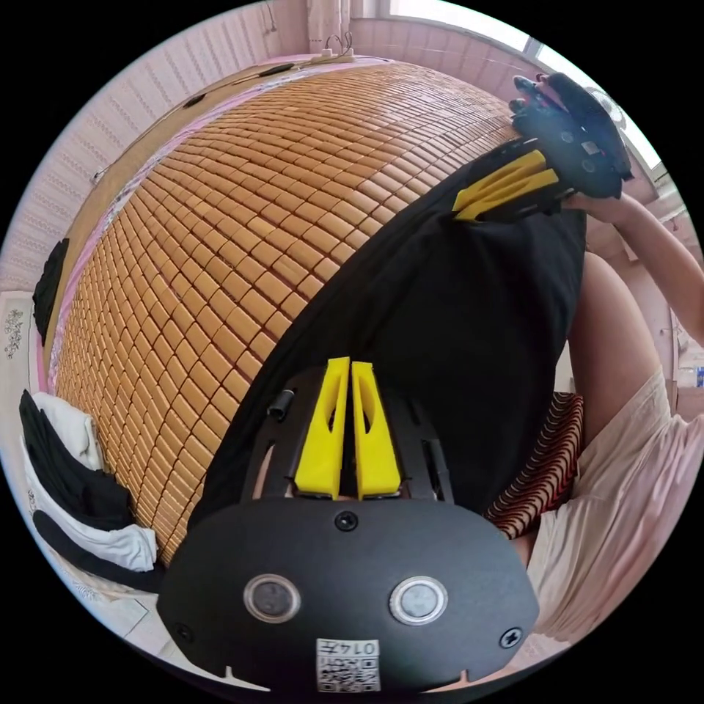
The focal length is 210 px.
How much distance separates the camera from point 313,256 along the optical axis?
0.190m

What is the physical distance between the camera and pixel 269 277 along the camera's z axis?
0.187 metres

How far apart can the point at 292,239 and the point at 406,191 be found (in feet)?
0.493

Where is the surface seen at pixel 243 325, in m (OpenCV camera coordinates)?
(-0.109, -0.033, 0.183)

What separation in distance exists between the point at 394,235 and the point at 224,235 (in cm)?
19.9

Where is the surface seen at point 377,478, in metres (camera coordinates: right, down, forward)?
(0.007, 0.041, 0.063)

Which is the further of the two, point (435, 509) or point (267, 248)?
point (267, 248)

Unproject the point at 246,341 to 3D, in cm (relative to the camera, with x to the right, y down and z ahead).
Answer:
(-10.6, -1.6, 18.2)

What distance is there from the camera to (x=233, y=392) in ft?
0.585

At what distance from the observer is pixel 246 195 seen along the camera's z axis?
0.197 m

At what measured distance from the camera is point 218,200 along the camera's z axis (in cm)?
19.6

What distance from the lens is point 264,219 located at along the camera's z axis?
0.194 metres

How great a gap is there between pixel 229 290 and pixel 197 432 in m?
0.154

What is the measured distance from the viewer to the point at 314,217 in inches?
7.64

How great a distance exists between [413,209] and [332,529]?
26.9 cm

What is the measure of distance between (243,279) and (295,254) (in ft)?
0.201

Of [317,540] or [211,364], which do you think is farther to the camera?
[211,364]

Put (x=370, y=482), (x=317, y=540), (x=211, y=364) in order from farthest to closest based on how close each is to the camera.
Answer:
1. (x=211, y=364)
2. (x=370, y=482)
3. (x=317, y=540)

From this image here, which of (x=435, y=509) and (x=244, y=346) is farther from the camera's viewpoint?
(x=244, y=346)

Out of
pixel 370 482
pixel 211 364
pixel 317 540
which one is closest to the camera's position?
pixel 317 540

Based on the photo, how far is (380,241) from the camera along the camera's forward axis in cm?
19.0

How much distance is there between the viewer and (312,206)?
19.5 centimetres

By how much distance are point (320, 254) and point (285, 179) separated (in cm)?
14.1
